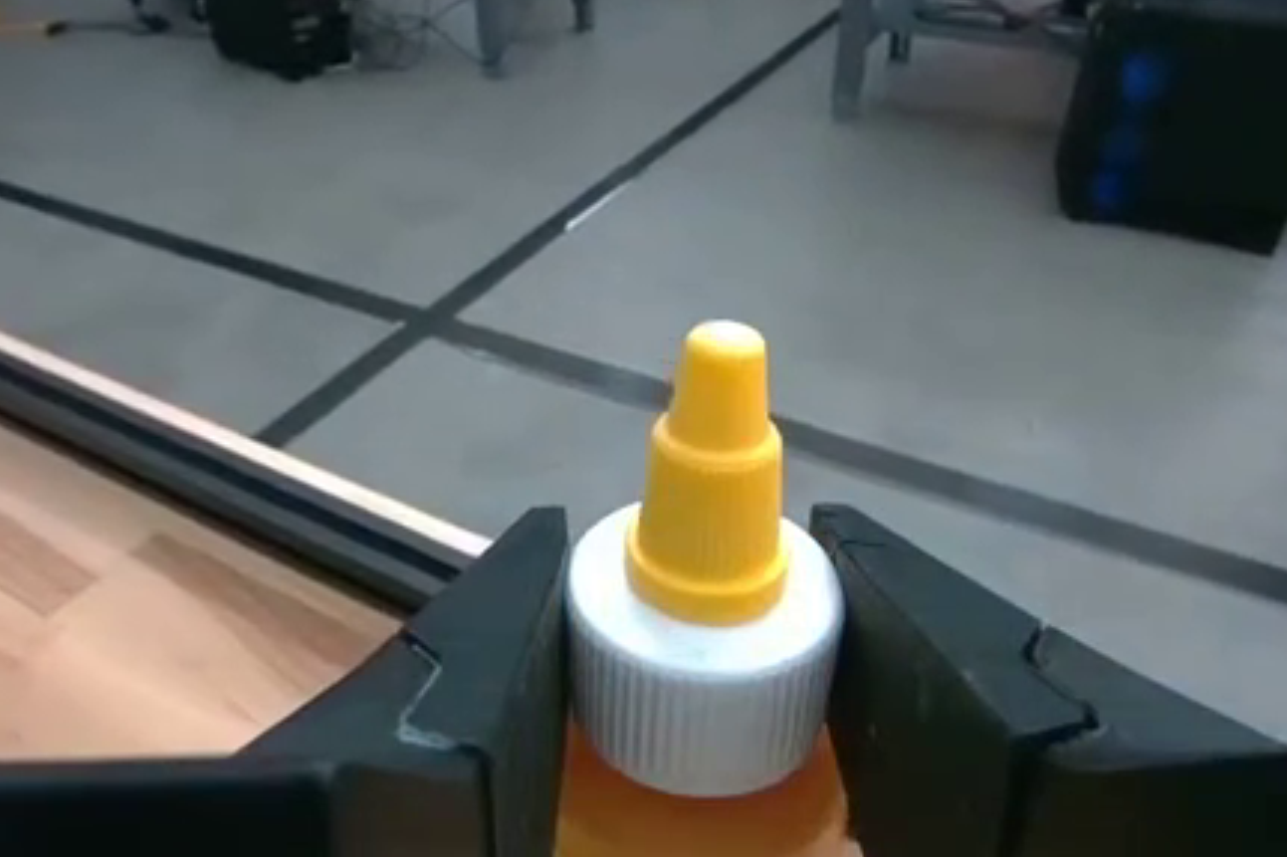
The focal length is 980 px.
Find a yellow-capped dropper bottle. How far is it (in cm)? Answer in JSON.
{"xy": [703, 807], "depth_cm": 8.9}
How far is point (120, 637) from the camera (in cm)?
29.5
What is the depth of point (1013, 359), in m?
1.899
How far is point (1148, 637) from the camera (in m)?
1.356
